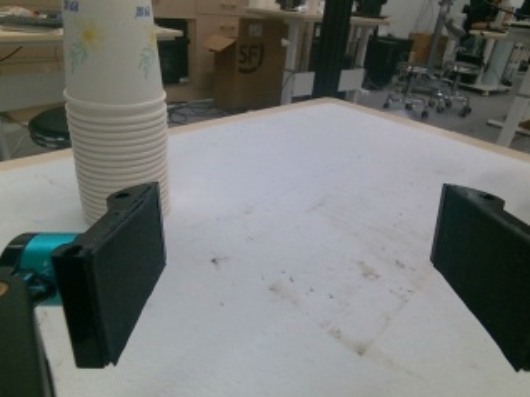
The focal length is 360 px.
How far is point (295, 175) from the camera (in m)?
0.412
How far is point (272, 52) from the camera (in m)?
2.677
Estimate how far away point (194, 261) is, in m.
0.269
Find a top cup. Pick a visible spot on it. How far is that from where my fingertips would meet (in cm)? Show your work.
Where the fingertips would meet: at (297, 223), depth ≈ 11.4 cm
Top cup: at (112, 70), depth ≈ 23.5 cm
Ahead = object depth - fingertip depth = 23.5 - 11.4 = 12.1 cm
Right of the fingertips ≈ -11.0 cm
Down from the fingertips ≈ -9.1 cm
Straight-line distance = √(ahead² + right² + down²) = √(12.1² + (-11.0)² + (-9.1)²) = 18.7 cm
